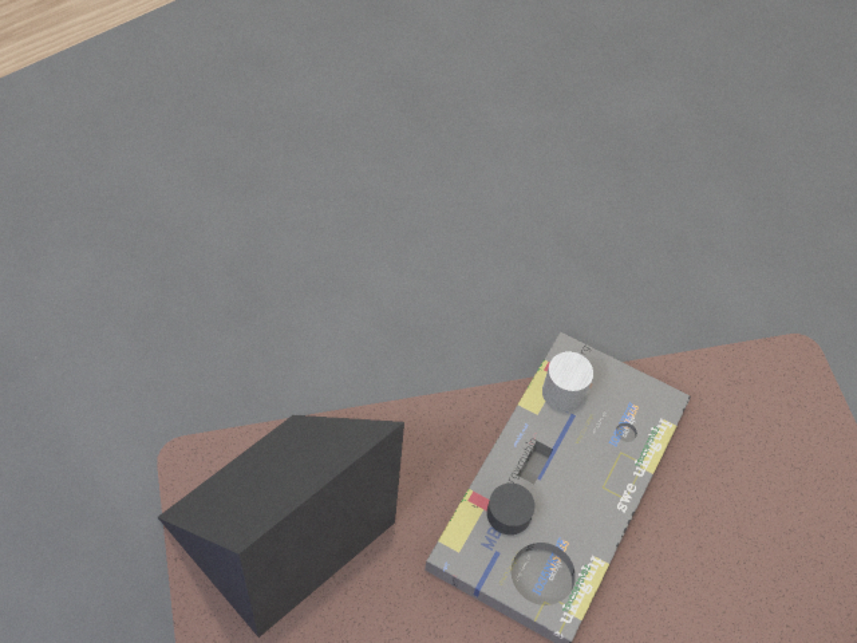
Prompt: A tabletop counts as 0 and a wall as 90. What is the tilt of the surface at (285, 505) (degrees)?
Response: 54°

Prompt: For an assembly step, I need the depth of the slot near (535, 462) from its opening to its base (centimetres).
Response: 1.3 centimeters

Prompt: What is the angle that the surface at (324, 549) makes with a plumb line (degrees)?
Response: 0°

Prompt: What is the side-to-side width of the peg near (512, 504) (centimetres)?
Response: 2.5 centimeters

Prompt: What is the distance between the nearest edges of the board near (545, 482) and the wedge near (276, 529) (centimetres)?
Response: 2.8 centimeters

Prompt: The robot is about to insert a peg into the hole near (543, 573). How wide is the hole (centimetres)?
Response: 3.5 centimeters

